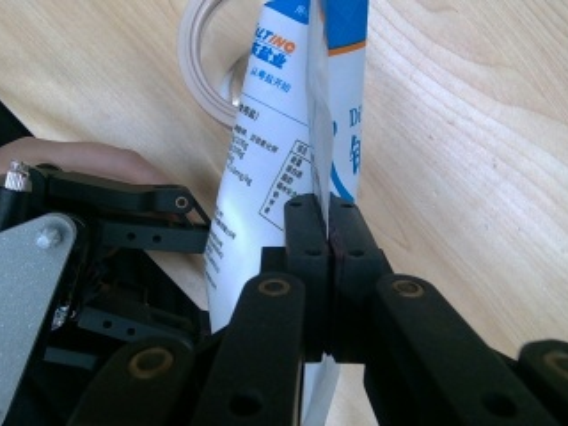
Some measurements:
### How far off is point 430,23 from whoever took this picture? Report lengths in mm.
Seen from the camera, point 430,23 lies at a depth of 258 millimetres.

### Camera-to-point 205,350 range? Report lengths in mm.
Along the camera's viewing axis, point 205,350 is 65 millimetres out.

### Measure the straight-line distance from point 412,183 to point 48,192. Report lengths in mm.
As the crow flies, point 412,183 to point 48,192 is 212 millimetres.

### Find the real distance, not the image one, between point 402,39 and point 205,350. Report lengths in mm.
Going straight from point 402,39 to point 205,350 covers 257 millimetres.

### Would you say point 402,39 is behind point 48,192, depth-wise, from the camera's view?
Yes

### Depth estimate for point 487,231, please. Report lengths in mm.
Point 487,231 has a depth from the camera of 261 millimetres.

### How far off is point 430,23 from point 487,231? Report lengths in mm.
The 3D distance between point 487,231 and point 430,23 comes to 146 millimetres.

